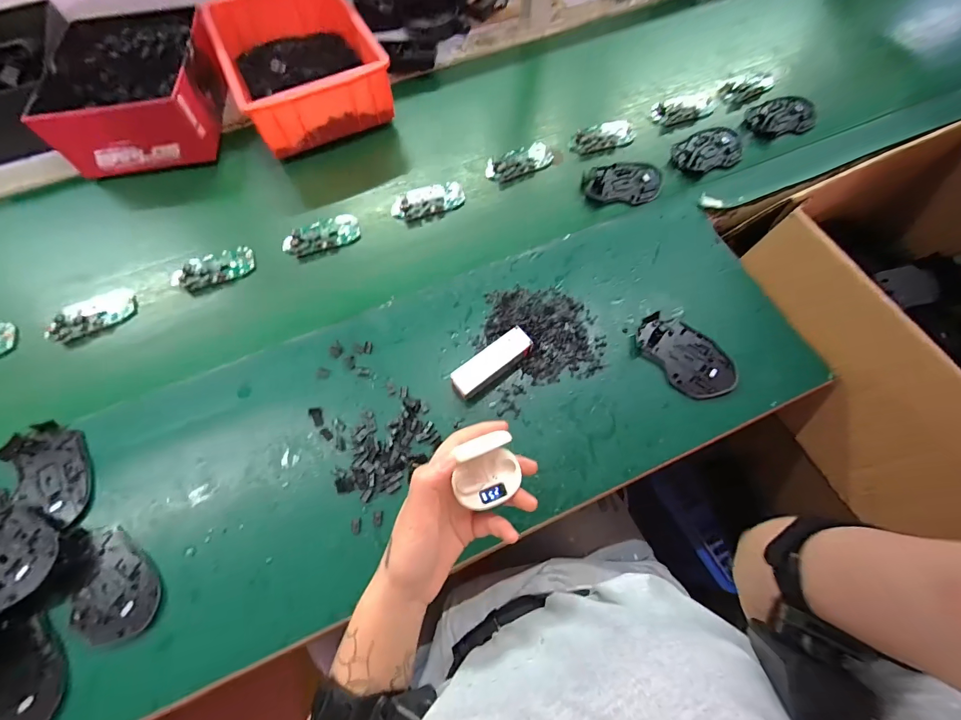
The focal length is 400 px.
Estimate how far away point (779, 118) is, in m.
0.603
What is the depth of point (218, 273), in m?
0.507
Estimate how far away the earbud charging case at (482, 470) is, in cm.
31.2
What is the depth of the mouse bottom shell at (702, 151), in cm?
58.9
